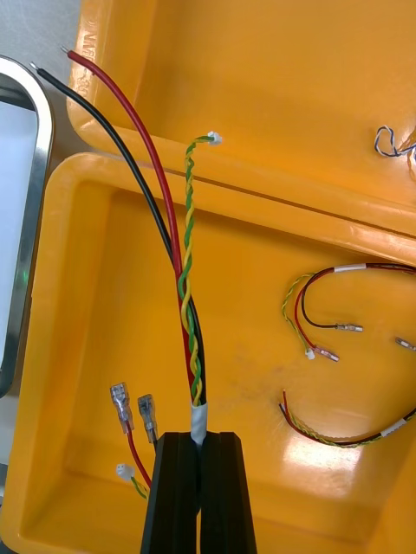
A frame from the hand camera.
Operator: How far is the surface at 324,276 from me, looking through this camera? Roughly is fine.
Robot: 26 centimeters
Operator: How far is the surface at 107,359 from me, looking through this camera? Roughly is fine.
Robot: 29 centimeters
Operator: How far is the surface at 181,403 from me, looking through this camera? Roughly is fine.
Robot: 30 centimeters
